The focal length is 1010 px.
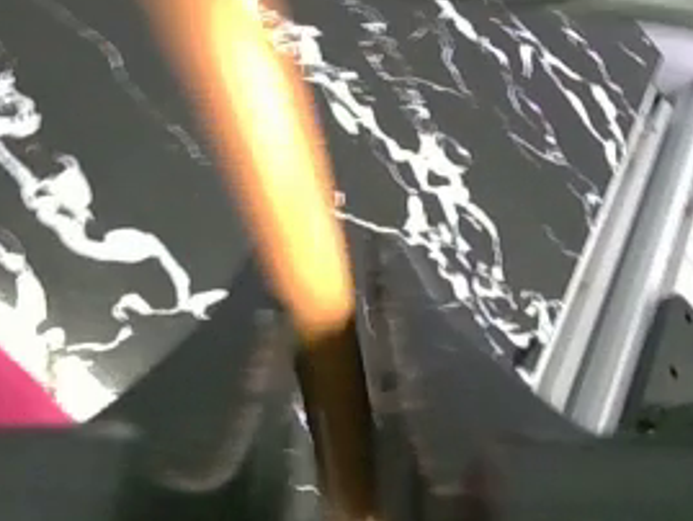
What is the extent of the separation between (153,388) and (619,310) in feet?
1.468

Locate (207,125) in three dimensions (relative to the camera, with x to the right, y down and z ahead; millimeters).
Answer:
(-53, -52, 383)

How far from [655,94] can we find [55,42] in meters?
0.402

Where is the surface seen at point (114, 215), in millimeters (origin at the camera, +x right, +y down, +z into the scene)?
(-79, -16, 345)

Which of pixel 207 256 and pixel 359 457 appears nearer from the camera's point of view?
pixel 359 457

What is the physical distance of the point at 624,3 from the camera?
0.088m

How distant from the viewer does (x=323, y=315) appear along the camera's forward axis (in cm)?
11.1

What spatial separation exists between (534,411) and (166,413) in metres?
0.031

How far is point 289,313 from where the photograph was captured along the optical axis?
11.2 centimetres

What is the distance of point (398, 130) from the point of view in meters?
0.452

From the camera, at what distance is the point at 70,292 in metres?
0.325

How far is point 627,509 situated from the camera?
40 millimetres

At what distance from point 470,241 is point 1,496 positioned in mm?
424

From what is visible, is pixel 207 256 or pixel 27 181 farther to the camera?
pixel 207 256

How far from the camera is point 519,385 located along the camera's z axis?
0.093 meters

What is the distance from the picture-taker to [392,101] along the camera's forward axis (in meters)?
0.457

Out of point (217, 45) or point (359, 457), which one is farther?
point (359, 457)
